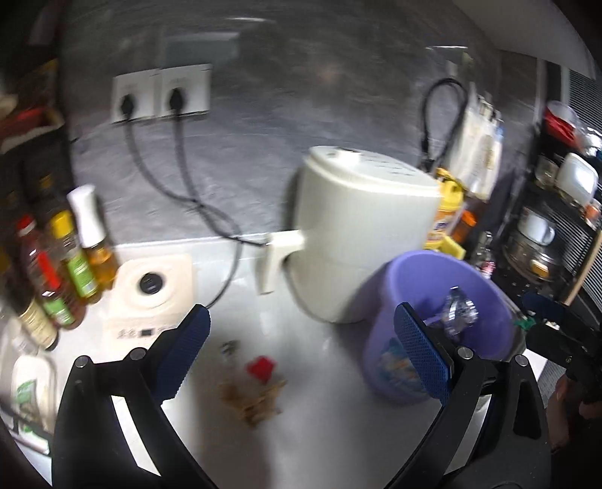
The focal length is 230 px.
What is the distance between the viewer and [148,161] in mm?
328

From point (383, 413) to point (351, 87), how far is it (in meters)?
0.556

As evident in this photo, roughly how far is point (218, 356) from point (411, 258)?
309 mm

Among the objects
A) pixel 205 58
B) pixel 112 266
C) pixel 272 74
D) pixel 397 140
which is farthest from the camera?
pixel 397 140

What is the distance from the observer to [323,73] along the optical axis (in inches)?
13.40

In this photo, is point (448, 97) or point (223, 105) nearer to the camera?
point (223, 105)

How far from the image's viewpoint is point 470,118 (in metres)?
0.426

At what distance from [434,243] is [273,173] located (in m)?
0.496

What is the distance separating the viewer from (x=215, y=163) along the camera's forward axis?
37.9 cm

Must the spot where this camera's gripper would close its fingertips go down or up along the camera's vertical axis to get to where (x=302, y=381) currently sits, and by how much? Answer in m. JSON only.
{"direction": "down", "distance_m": 0.163}

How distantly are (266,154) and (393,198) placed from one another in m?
0.253

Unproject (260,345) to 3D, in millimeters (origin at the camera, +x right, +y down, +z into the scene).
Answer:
(-61, 159, 329)

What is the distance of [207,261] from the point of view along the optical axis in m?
0.465

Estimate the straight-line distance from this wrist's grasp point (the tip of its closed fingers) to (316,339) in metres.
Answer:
0.254

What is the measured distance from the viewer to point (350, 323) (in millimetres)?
385

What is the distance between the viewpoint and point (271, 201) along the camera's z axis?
0.462 m

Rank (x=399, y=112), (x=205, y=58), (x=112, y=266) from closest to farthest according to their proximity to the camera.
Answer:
(x=205, y=58) → (x=112, y=266) → (x=399, y=112)

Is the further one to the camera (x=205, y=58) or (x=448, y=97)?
(x=448, y=97)

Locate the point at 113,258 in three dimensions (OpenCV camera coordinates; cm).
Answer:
(-37.9, 3.4, 35.5)

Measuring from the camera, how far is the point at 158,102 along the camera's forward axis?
10.72 inches

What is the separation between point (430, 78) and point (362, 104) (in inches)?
8.81

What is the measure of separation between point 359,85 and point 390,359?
0.468 metres

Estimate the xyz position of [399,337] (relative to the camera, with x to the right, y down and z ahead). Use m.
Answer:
(0.048, 0.047, 0.099)

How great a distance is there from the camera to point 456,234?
680mm

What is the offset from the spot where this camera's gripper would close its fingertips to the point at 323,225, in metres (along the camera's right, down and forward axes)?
(0.030, -0.056, 0.173)

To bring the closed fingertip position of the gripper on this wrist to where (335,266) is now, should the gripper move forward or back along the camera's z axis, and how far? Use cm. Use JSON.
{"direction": "forward", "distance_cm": 18.1}

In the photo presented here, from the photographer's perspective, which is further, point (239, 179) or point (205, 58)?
point (239, 179)
